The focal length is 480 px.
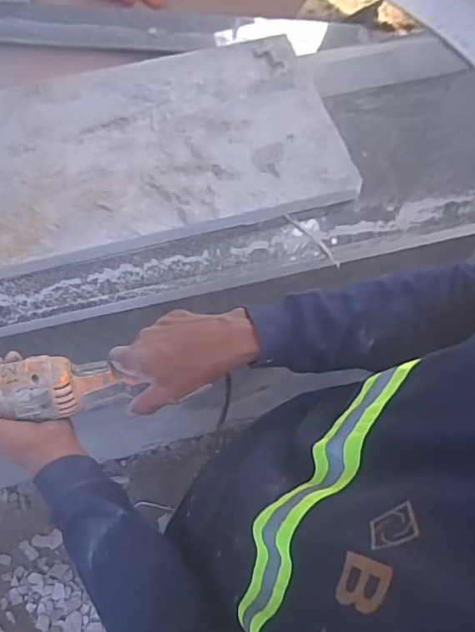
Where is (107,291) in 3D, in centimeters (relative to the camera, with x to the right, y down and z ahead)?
(-14.6, -1.8, 52.1)

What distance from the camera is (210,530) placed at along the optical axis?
39.0 centimetres

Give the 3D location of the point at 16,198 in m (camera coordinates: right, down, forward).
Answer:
(-0.249, -0.121, 0.535)

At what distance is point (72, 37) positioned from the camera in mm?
730

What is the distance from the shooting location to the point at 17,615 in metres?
1.04

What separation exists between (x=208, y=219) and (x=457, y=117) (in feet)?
1.15

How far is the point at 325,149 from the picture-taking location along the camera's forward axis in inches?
25.92

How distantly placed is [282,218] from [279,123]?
118 millimetres

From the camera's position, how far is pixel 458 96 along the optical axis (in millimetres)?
764

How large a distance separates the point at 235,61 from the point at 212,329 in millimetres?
395

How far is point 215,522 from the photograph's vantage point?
39.0 cm

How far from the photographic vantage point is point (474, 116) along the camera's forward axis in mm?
747

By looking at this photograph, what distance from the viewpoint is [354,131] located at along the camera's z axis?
704mm

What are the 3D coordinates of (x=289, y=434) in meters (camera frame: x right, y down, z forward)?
(0.038, 0.107, 0.412)

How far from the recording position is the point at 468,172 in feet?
2.29

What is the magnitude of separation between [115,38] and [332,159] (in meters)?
0.35

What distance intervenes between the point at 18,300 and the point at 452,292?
39.5 centimetres

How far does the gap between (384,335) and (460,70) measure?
1.596 ft
